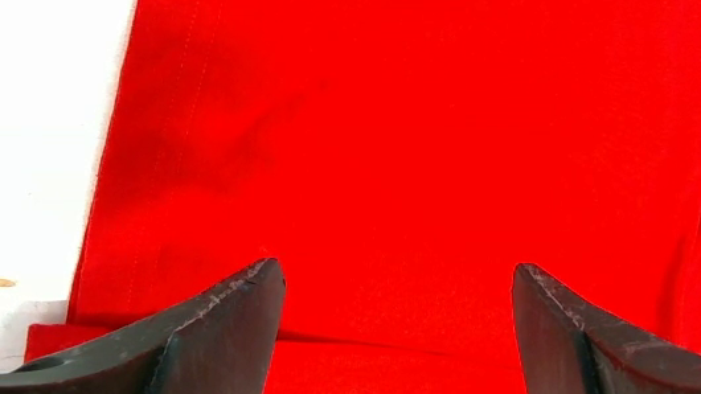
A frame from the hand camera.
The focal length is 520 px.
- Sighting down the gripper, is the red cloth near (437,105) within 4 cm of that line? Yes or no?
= yes
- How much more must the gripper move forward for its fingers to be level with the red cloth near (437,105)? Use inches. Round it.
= 3
